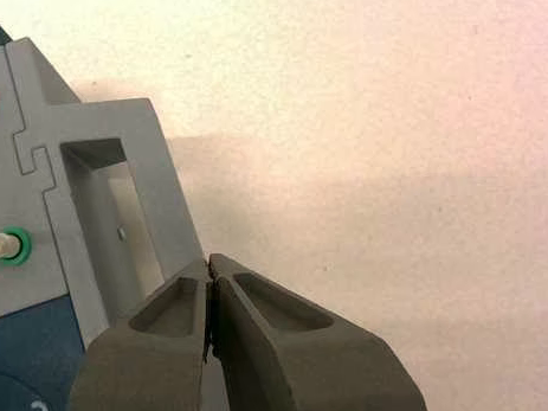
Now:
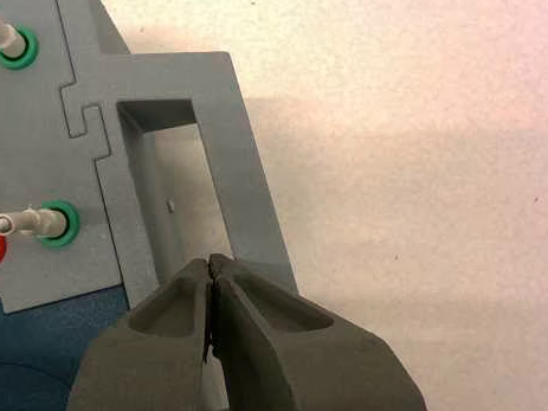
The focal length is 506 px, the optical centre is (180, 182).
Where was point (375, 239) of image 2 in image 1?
[305, 254]
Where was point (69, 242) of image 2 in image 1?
[22, 261]
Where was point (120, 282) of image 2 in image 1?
[66, 292]
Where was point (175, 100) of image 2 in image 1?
[107, 139]
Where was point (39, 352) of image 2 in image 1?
[0, 357]
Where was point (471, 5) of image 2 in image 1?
[373, 48]
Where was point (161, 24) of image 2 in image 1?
[111, 77]
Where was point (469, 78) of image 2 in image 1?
[375, 109]
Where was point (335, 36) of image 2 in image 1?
[260, 80]
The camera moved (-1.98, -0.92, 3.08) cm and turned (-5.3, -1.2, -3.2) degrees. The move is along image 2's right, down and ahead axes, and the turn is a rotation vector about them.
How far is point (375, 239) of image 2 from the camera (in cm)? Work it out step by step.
Match in image 1: (305, 254)
Lens distortion: small
Without the rotation = (305, 254) rotated by (5.3, 1.2, 3.2) degrees = (312, 214)
Disparity in x = 312 - 375 = -63 px
Pixels from centre = 312 - 180 = 132 px
Depth = (focal length · move right - pixels from centre · move ahead) / disparity = (506 · (-1.98) - 132 · 3.08) / (-63) = (-1001.88 - 406.56) / (-63) = -1408.44 / (-63) = 22.4 cm
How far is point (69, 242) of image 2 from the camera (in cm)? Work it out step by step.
Match in image 1: (22, 261)
Lens distortion: small
Without the rotation = (22, 261) rotated by (5.3, 1.2, 3.2) degrees = (32, 205)
Disparity in x = 32 - 69 = -37 px
Pixels from centre = 32 - 180 = -148 px
Depth = (focal length · move right - pixels from centre · move ahead) / disparity = (506 · (-1.98) - (-148) · 3.08) / (-37) = (-1001.88 - (-455.84)) / (-37) = -546.04 / (-37) = 14.8 cm
